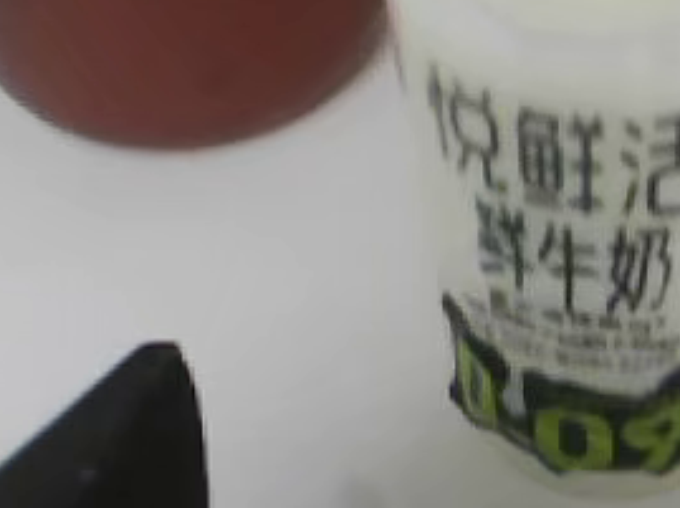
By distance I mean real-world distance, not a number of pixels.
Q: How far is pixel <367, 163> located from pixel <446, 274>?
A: 3.1 in
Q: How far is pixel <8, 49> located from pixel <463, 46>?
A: 5.3 in
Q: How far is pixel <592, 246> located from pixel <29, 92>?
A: 5.6 in
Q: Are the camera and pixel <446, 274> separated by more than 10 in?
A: no
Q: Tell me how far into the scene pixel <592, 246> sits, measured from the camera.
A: 5.6 in
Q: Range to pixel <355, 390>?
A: 8.2 in
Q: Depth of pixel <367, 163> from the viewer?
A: 9.5 in
